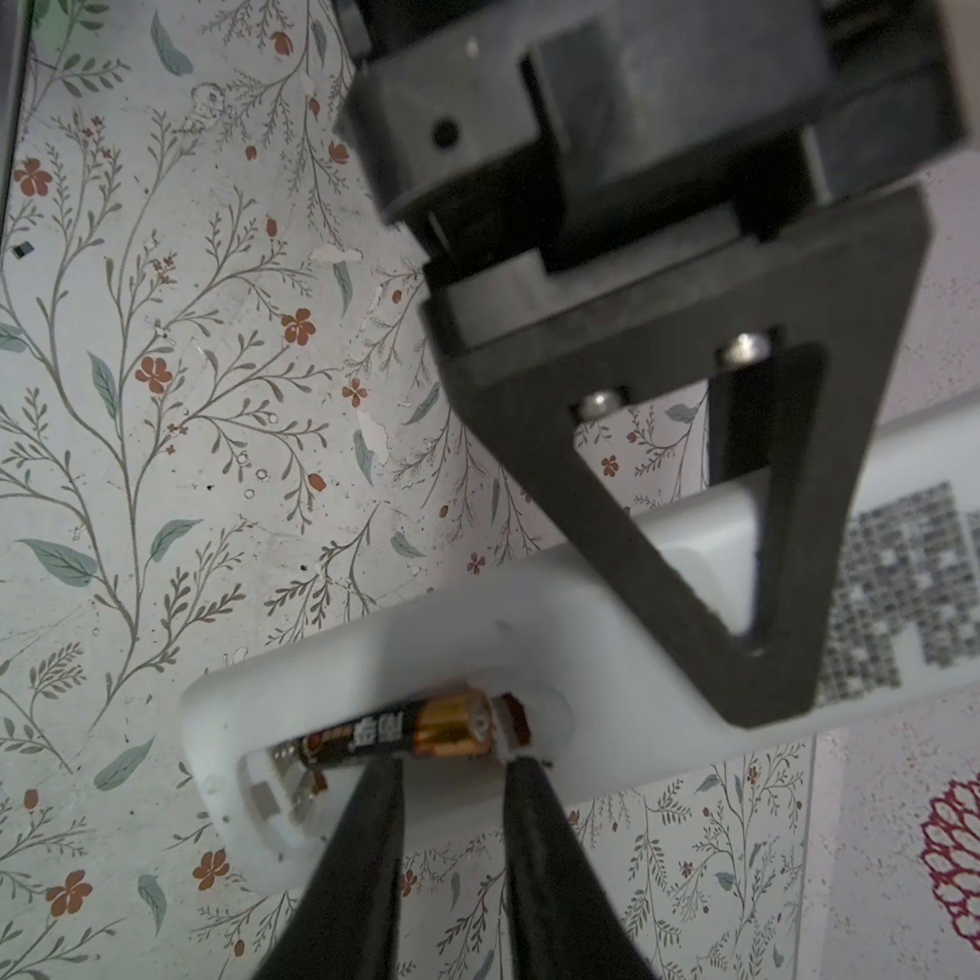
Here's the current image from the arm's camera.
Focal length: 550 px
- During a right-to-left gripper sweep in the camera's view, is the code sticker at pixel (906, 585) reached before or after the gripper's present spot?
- before
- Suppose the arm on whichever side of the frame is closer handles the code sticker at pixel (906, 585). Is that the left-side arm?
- no
